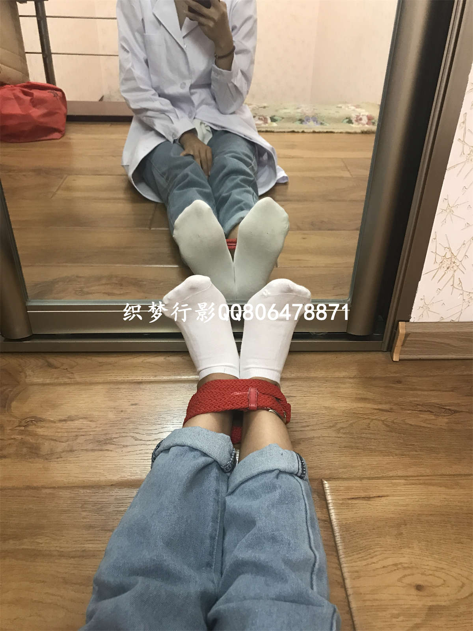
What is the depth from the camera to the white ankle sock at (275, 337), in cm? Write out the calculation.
Edge pixels: (286, 279), (248, 378)
Physical size across the view ~ 15.6 cm
Size in pixels = sqrt((286 - 248)**2 + (378 - 279)**2) = 106 px
Focal length ~ 510 px
Distance = focal length * physical size / size in pixels = 510 * 15.6 / 106 = 75.1 cm
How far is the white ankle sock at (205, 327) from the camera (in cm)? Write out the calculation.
Edge pixels: (185, 279), (238, 377)
Physical size across the view ~ 16.3 cm
Size in pixels = sqrt((238 - 185)**2 + (377 - 279)**2) = 111 px
Distance = focal length * physical size / size in pixels = 510 * 16.3 / 111 = 74.9 cm
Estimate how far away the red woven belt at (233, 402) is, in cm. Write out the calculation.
Edge pixels: (186, 411), (291, 411)
Physical size across the view ~ 14.2 cm
Size in pixels = 291 - 186 = 105 px
Distance = focal length * physical size / size in pixels = 510 * 14.2 / 105 = 69.0 cm
